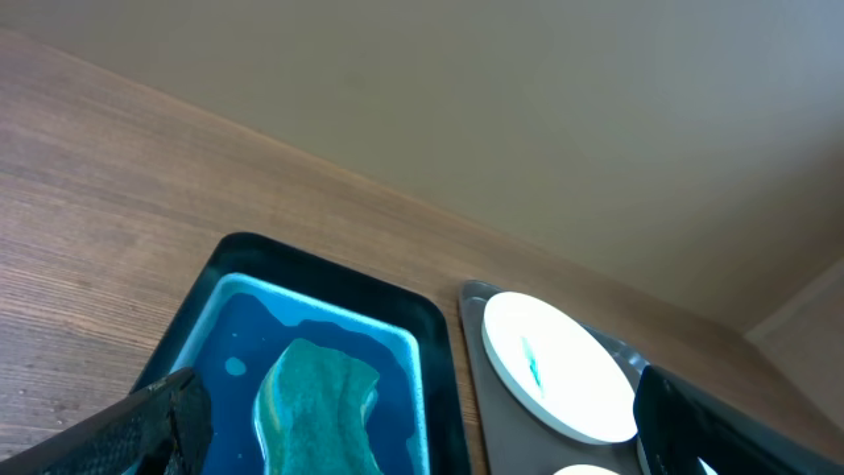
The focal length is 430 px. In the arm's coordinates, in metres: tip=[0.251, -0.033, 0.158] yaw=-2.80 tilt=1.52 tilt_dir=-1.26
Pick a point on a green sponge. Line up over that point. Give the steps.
Green sponge: at (314, 400)
Going straight down, the gripper lands: below the image
Offset right in the image ≈ 0.006 m
Offset up in the image ≈ 0.102 m
Image right, in the arm's axes = (cos(yaw), sin(yaw)) = (cos(-2.80), sin(-2.80)) = (-0.942, -0.335)
Image up, in the arm's axes = (-sin(yaw), cos(yaw)) = (0.335, -0.942)
Move = offset right × image right + offset up × image up = 0.006 × (-0.942, -0.335) + 0.102 × (0.335, -0.942) = (0.029, -0.098) m
New position = tip + move = (0.251, -0.033) + (0.029, -0.098) = (0.280, -0.131) m
Distance to move = √(0.029² + (-0.098)²) = 0.102 m
Lined up already (within 0.02 m)? 0.102 ≥ 0.02, so no
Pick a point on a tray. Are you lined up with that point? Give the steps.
Tray: at (529, 450)
Going straight down, the gripper lands: below the image
Offset right in the image ≈ 0.190 m
Offset up in the image ≈ 0.148 m
Image right, in the arm's axes = (cos(yaw), sin(yaw)) = (cos(-2.80), sin(-2.80)) = (-0.942, -0.335)
Image up, in the arm's axes = (-sin(yaw), cos(yaw)) = (0.335, -0.942)
Move = offset right × image right + offset up × image up = 0.190 × (-0.942, -0.335) + 0.148 × (0.335, -0.942) = (-0.129, -0.203) m
New position = tip + move = (0.251, -0.033) + (-0.129, -0.203) = (0.122, -0.236) m
Distance to move = √((-0.129)² + (-0.203)²) = 0.241 m
Lined up (within 0.02 m)? 0.241 ≥ 0.02, so no
